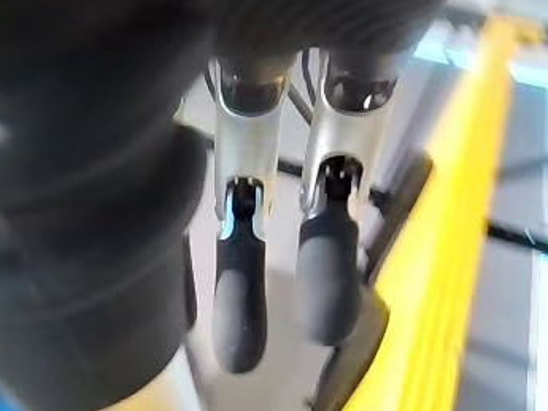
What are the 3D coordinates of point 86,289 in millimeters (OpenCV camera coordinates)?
(-27, 12, 64)

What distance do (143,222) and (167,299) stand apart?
1.8 cm

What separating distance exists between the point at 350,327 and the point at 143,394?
0.09 m

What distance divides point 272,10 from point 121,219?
0.04 metres

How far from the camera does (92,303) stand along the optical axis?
0.218 ft

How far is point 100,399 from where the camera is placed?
7.9 centimetres

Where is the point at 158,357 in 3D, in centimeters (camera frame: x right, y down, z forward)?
(-2.0, 2.7, 8.1)

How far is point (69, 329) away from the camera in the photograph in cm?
6.8

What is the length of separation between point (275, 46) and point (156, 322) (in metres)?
0.05

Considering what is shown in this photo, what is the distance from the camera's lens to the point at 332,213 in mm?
153

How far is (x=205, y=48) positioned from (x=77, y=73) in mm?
18

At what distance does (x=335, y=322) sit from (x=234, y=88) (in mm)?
76

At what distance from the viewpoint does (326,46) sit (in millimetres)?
99

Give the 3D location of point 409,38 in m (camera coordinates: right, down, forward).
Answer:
(0.024, -0.030, 0.101)

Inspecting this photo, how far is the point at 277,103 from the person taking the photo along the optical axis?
0.16m

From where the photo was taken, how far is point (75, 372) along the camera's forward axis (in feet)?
0.24

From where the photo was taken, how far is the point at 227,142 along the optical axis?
15.9 cm

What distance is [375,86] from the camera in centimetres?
13.6
